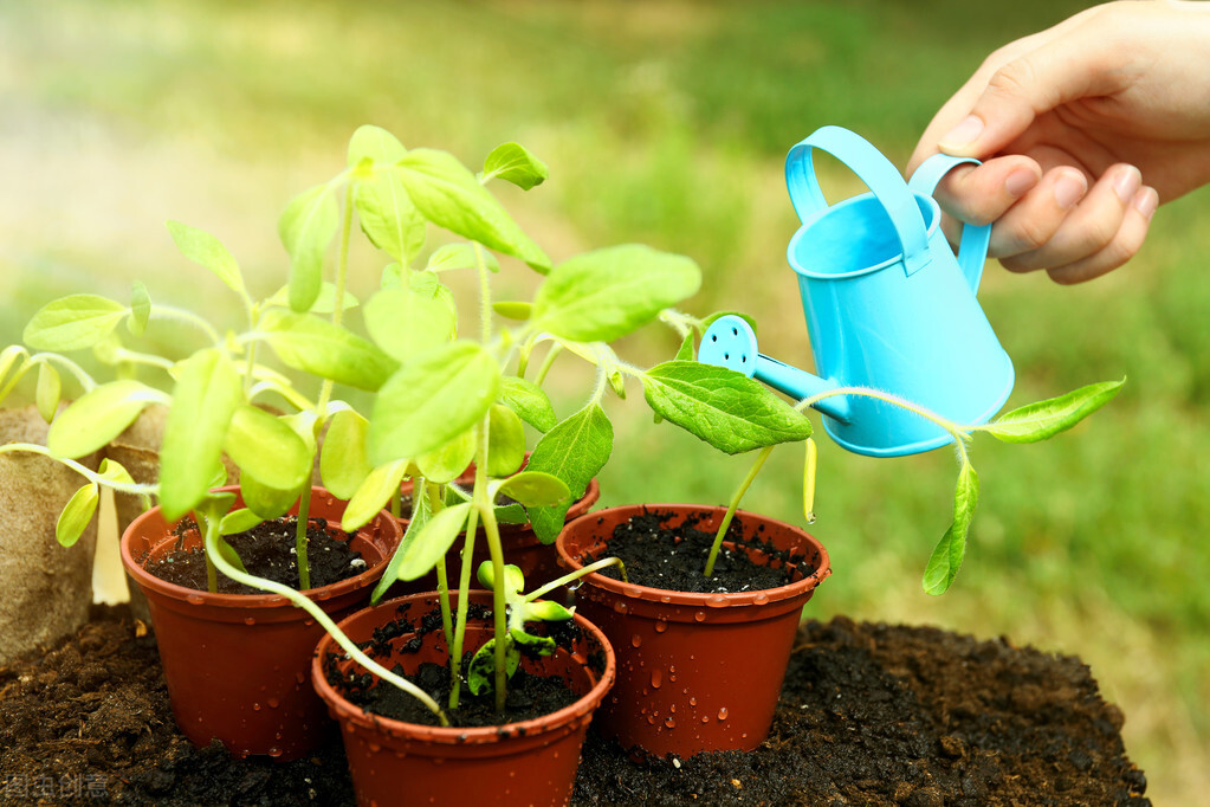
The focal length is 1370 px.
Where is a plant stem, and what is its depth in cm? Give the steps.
Location: (317, 617)
Edges: (204, 537), (448, 718)
Span in the image = sqrt((448 - 204)**2 + (718 - 537)**2) = 304 px
Physical span ~ 8.0 cm
Distance from the camera = focal length * physical span / span in the image = 1370 * 8.0 / 304 = 36.1 cm
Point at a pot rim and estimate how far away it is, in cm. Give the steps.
Location: (459, 733)
Edges: (316, 689), (603, 696)
Span in the image = sqrt((603 - 316)**2 + (696 - 689)**2) = 287 px
Physical span ~ 7.4 cm
Distance from the camera = focal length * physical span / span in the image = 1370 * 7.4 / 287 = 35.3 cm
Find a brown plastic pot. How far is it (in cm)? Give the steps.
Location: (247, 640)
Edges: (185, 733), (344, 502)
Span in the image = sqrt((344 - 185)**2 + (733 - 502)**2) = 280 px
Physical span ~ 8.3 cm
Distance from the camera = focal length * physical span / span in the image = 1370 * 8.3 / 280 = 40.6 cm
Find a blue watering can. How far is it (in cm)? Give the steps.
Location: (880, 305)
Edges: (834, 126), (916, 450)
Span in the image = sqrt((916 - 834)**2 + (450 - 126)**2) = 334 px
Physical span ~ 10.4 cm
Distance from the camera = focal length * physical span / span in the image = 1370 * 10.4 / 334 = 42.7 cm
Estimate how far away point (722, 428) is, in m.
0.38
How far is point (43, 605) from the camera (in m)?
0.46
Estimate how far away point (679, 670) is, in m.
0.42
